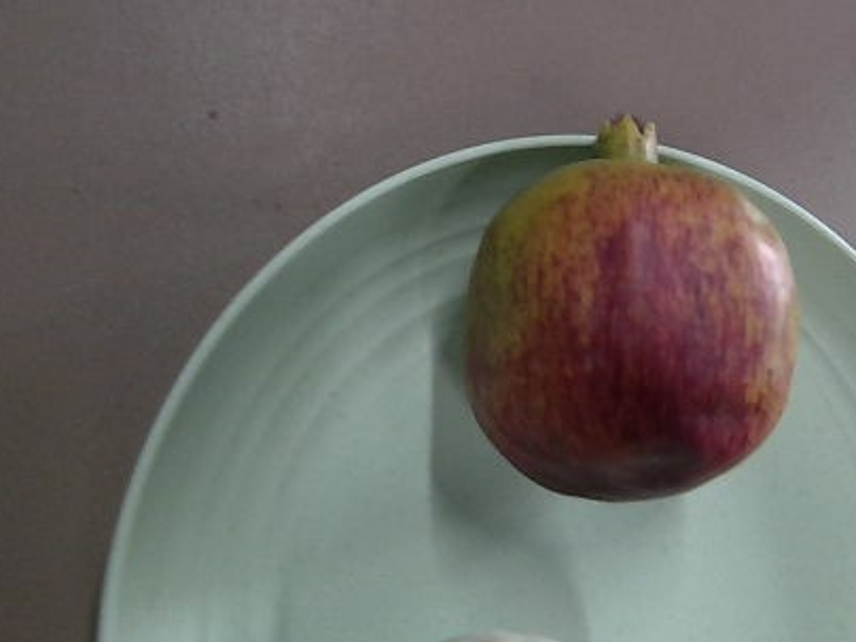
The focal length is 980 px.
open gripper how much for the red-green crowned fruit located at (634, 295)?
About 77 millimeters, judging by the image.
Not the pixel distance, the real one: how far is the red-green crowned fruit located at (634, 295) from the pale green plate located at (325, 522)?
Straight line: 94 millimeters.
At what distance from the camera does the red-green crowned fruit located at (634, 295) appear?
Maybe 194 millimeters.
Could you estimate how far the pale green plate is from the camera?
228 millimeters.
